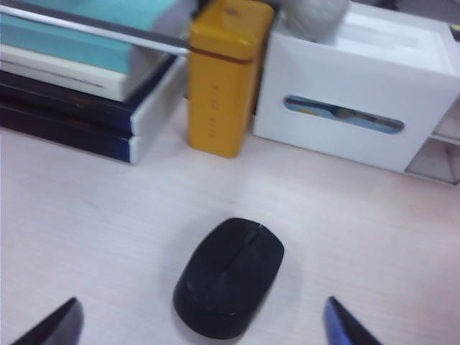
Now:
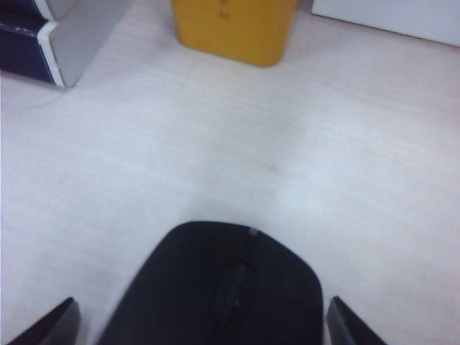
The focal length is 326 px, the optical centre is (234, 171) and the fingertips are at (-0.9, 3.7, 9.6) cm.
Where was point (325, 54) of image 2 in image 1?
[259, 154]
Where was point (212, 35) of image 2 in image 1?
[205, 143]
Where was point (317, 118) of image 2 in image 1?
[253, 181]
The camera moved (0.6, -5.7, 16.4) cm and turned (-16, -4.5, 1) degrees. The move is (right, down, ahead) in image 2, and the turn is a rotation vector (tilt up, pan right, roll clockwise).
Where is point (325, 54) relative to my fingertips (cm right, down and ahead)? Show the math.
Match in image 1: (259, 154)
Lens distortion: small
Without the rotation = (259, 154) rotated by (16, 4.5, -1) degrees = (286, 57)
Parallax in x = 286 - 325 = -39 px
Pixels from centre = 286 - 234 = 52 px
Depth = (focal length * move right - pixels from centre * move ahead) / parallax = (326 * 0.6 - 52 * 16.4) / (-39) = (195.6 - 852.8) / (-39) = -657.2 / (-39) = 16.9 cm
Right of the camera = (x - centre x) * depth / focal length = (325 - 234) * 16.9 / 326 = 4.7 cm
Down from the camera = (y - centre y) * depth / focal length = (54 - 171) * 16.9 / 326 = -6.1 cm
Offset = (right, down, depth) - fingertips = (4.7, -6.1, 16.9) - (-0.9, 3.7, 9.6) = (5.6, -9.8, 7.3) cm
Is that point where the fingertips would close? no
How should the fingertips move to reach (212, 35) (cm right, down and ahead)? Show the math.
Match in image 1: (205, 143)
Lens distortion: small, but the parallax is too slight for a reliable depth
Estimated depth: about 16.0 cm
Right of the camera = (x - centre x) * depth / focal length = (212 - 234) * 16.0 / 326 = -1.1 cm
Down from the camera = (y - centre y) * depth / focal length = (35 - 171) * 16.0 / 326 = -6.7 cm
Offset = (right, down, depth) - fingertips = (-1.1, -6.7, 16.0) - (-0.9, 3.7, 9.6) = (-0.2, -10.4, 6.4) cm
Is that point where the fingertips would close? no
